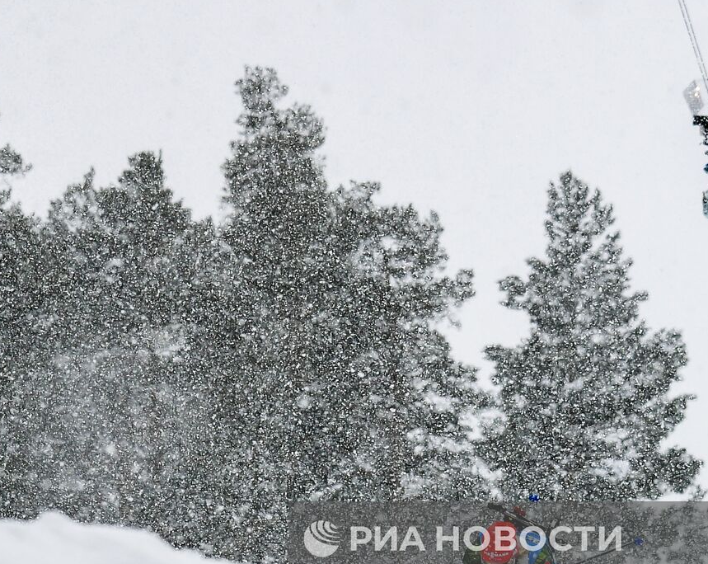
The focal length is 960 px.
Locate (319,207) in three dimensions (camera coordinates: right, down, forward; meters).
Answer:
(-0.66, -1.43, 18.34)

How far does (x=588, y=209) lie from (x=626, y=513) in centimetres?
666

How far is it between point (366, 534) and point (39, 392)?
6330mm

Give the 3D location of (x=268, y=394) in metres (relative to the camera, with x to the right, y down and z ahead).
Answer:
(-1.50, 1.97, 16.82)

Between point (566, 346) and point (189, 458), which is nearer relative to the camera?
point (189, 458)

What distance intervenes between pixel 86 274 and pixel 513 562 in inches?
394

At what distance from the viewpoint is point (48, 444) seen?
664 inches

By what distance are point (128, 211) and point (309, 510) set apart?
259 inches

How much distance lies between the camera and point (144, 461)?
17385 mm

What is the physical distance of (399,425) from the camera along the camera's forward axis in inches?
688

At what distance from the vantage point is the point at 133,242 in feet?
59.5

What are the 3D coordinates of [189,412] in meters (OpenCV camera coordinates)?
(-2.91, 2.32, 17.08)

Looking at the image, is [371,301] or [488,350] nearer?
[371,301]

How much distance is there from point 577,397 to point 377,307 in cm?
515

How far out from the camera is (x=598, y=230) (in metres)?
21.6

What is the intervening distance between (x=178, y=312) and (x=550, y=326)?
8.14 metres

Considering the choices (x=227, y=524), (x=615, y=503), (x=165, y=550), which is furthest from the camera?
(x=615, y=503)

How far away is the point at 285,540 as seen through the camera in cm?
1676

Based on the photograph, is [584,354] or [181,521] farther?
[584,354]

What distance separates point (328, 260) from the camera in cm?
1774

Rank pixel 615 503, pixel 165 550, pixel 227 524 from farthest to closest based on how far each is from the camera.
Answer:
pixel 615 503 > pixel 227 524 > pixel 165 550

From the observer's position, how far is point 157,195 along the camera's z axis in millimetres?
18460

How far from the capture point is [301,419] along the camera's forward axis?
1683 cm
